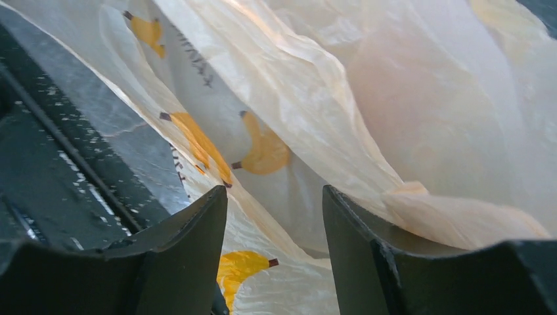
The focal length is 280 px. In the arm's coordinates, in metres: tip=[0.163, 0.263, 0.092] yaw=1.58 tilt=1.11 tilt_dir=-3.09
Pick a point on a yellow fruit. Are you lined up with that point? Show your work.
Yellow fruit: at (267, 157)
Going straight down, the gripper lands at: (285, 201)
Gap right in the picture ≈ -0.013 m
Gap up in the picture ≈ 0.034 m
Picture right, in the arm's axes = (cos(yaw), sin(yaw)) = (cos(1.58), sin(1.58)) = (-0.009, 1.000)
Picture up, in the arm's axes = (-sin(yaw), cos(yaw)) = (-1.000, -0.009)
Move = gap right × picture right + gap up × picture up = -0.013 × (-0.009, 1.000) + 0.034 × (-1.000, -0.009) = (-0.034, -0.013) m
Goal = tip + move = (0.163, 0.263) + (-0.034, -0.013) = (0.129, 0.250) m
Distance to move = √((-0.034)² + (-0.013)²) = 0.036 m
Lined up (within 0.02 m)? 0.036 ≥ 0.02, so no
